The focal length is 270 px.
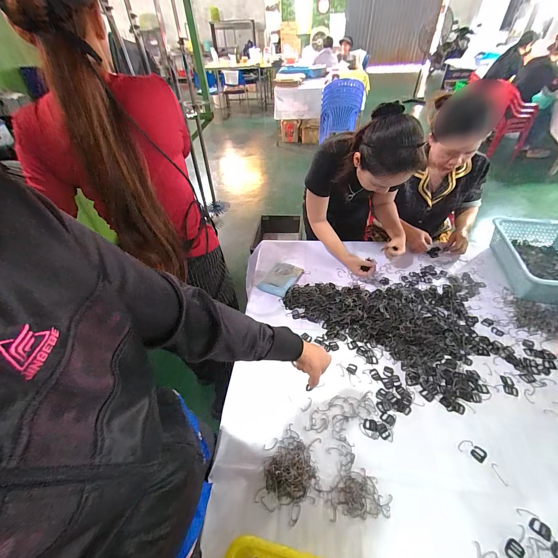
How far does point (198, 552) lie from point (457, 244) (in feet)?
4.282

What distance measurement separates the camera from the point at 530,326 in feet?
2.862

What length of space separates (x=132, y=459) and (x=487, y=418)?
2.636ft

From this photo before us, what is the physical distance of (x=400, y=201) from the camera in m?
1.262

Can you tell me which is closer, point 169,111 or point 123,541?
point 123,541

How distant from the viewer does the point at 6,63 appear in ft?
3.685

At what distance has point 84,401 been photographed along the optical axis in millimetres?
215

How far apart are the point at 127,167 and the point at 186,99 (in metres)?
1.166

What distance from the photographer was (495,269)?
107.2 cm

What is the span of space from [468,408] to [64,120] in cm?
115.4

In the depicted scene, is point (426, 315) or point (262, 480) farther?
point (426, 315)

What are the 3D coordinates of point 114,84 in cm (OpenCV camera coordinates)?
(-36.6, -43.3, 60.2)

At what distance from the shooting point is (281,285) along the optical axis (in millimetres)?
1011

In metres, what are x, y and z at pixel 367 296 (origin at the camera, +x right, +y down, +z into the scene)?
(0.317, 0.063, 0.970)

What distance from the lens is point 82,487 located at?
19.4 centimetres

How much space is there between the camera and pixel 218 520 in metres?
0.557

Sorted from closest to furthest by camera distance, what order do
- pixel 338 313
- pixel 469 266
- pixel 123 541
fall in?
pixel 123 541 < pixel 338 313 < pixel 469 266

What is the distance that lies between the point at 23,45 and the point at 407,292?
1831mm

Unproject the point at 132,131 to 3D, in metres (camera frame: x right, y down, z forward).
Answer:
(-0.314, -0.318, 0.580)

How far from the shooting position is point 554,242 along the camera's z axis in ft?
3.770

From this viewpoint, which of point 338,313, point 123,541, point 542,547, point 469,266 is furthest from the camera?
point 469,266

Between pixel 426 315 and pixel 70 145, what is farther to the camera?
pixel 426 315

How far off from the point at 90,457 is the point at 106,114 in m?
0.630
